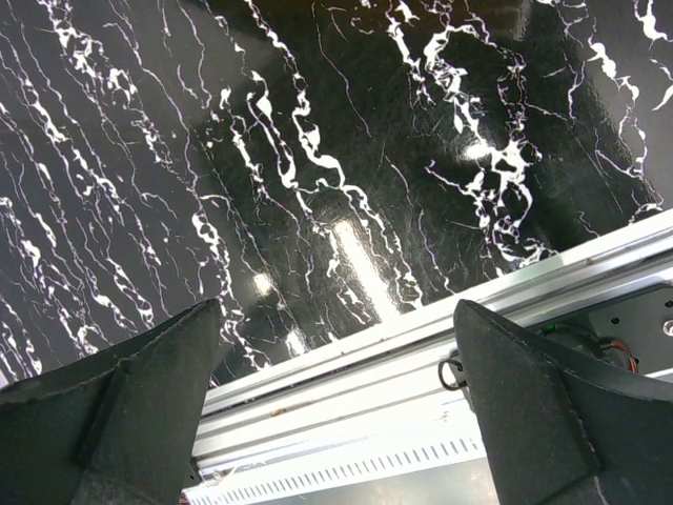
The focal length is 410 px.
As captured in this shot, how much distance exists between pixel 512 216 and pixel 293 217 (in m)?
0.214

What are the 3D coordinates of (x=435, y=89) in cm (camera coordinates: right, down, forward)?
(8.3, -14.6, 35.8)

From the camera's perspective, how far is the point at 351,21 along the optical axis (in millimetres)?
367

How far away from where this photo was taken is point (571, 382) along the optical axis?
0.077m

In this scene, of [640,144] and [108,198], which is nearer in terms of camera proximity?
[640,144]

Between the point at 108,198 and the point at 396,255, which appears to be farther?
the point at 108,198

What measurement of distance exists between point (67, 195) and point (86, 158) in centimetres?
6.7

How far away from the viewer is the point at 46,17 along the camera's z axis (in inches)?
19.02

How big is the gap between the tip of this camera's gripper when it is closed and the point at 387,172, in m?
0.265

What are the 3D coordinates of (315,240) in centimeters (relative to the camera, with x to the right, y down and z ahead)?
(-2.6, -1.7, 43.5)

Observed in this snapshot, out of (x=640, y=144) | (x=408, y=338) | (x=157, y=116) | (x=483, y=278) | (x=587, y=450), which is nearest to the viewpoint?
(x=587, y=450)

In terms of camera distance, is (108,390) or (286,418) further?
(286,418)

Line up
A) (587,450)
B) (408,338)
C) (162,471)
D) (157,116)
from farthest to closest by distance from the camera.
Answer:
(157,116) > (408,338) > (162,471) > (587,450)

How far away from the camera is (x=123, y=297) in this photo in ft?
1.820

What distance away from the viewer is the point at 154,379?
0.097 metres

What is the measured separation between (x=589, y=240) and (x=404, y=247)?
0.159m

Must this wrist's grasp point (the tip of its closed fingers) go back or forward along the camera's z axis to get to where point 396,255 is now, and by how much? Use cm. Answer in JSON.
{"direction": "forward", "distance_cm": 25.9}

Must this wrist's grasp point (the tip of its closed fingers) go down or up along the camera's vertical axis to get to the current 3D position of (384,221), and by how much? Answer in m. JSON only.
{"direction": "up", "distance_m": 0.054}

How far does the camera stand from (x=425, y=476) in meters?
0.459

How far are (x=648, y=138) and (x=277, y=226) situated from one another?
33.9cm

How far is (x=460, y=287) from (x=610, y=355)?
13.7 centimetres

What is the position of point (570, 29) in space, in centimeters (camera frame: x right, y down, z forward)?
(17.7, -17.5, 31.4)

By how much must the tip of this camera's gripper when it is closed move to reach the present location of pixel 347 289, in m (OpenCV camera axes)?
(0.009, 0.015, 0.287)

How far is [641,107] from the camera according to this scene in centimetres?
31.1

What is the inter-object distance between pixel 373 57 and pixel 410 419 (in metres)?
0.368

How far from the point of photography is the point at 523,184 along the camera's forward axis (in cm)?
35.3

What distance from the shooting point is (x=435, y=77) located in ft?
1.166
